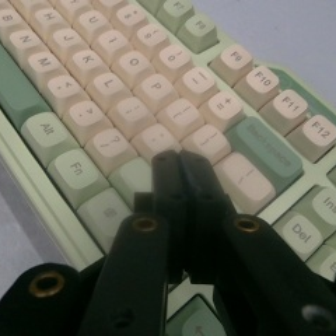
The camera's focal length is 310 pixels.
Operator: Okay, and how long is the green Backspace key near (264, 148) (cm)?
Robot: 3.6 centimeters
